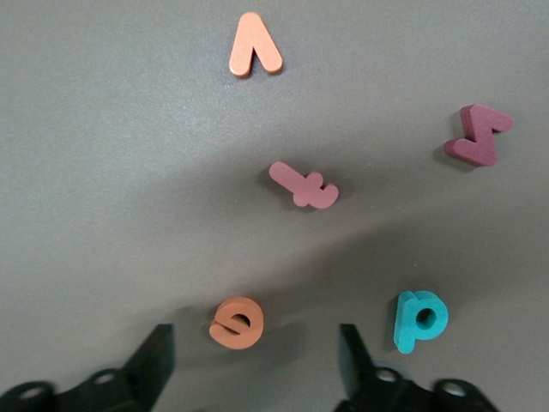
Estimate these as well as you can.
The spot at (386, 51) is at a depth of 15 centimetres.
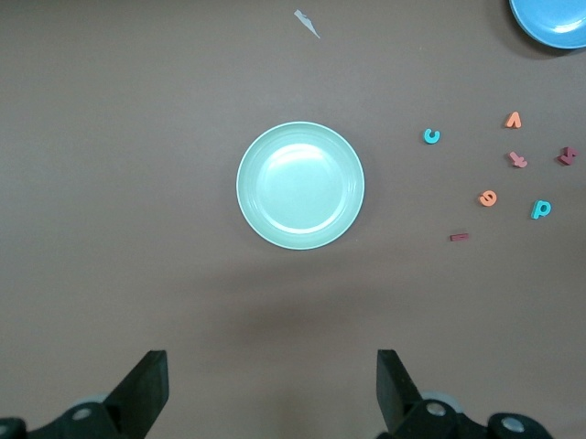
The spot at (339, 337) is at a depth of 60 centimetres.
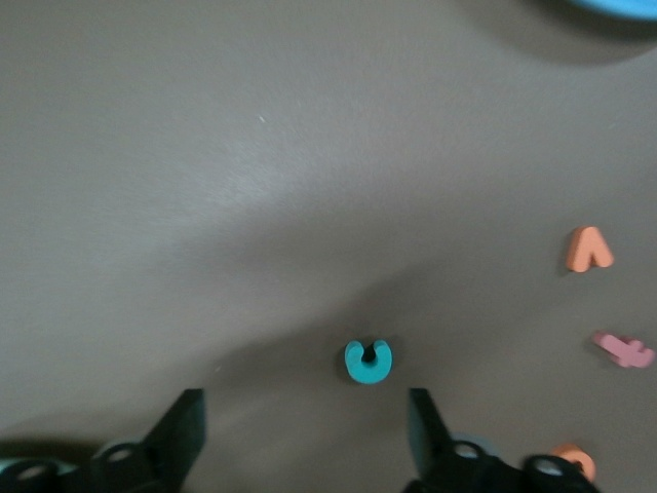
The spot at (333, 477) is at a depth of 22 centimetres.
